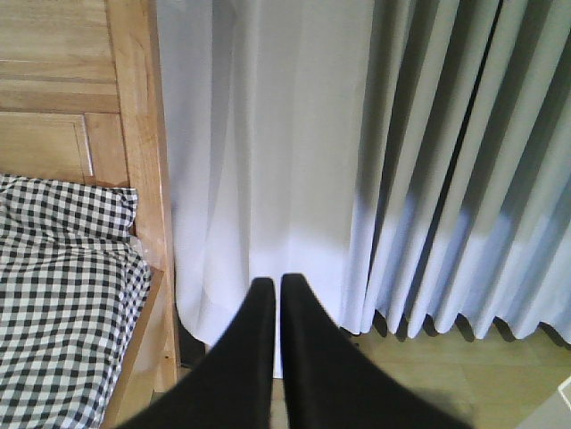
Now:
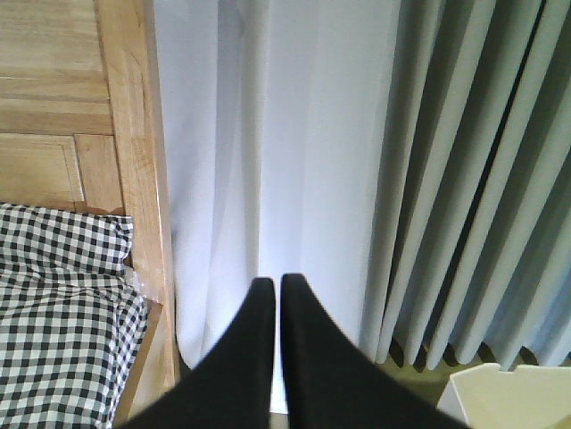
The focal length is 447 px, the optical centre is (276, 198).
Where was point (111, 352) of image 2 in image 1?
[120, 301]
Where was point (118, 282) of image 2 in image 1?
[124, 247]
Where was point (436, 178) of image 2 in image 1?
[412, 157]
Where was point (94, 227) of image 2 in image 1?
[102, 198]
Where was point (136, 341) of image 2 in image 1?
[141, 299]
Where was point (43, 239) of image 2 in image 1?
[56, 208]
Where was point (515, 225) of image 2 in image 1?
[485, 201]
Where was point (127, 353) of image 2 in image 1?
[133, 307]
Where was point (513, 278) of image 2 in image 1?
[486, 252]
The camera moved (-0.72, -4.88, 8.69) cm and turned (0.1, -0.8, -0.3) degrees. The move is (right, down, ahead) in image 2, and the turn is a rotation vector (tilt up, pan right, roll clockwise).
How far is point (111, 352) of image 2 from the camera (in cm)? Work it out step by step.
Match in image 1: (120, 301)
Lens distortion: small
Without the rotation = (120, 301) rotated by (-0.1, 0.8, 0.3) degrees = (126, 301)
Shift in y = 301 − 352 = -51 px
Pixels from centre = 301 − 198 = 103 px
Depth = (focal length × move down − pixels from centre × move ahead) ÷ shift = (447 × (-4.88) − 103 × 8.69) ÷ (-51) = (-2181.36 − 895.07) ÷ (-51) = -3076.43 ÷ (-51) = 60.3 cm
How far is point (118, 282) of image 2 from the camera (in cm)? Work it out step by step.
Match in image 1: (124, 247)
Lens distortion: small
Without the rotation = (124, 247) rotated by (-0.1, 0.8, 0.3) degrees = (131, 247)
Shift in y = 247 − 282 = -35 px
Pixels from centre = 247 − 198 = 49 px
Depth = (focal length × move down − pixels from centre × move ahead) ÷ shift = (447 × (-4.88) − 49 × 8.69) ÷ (-35) = (-2181.36 − 425.81) ÷ (-35) = -2607.17 ÷ (-35) = 74.5 cm
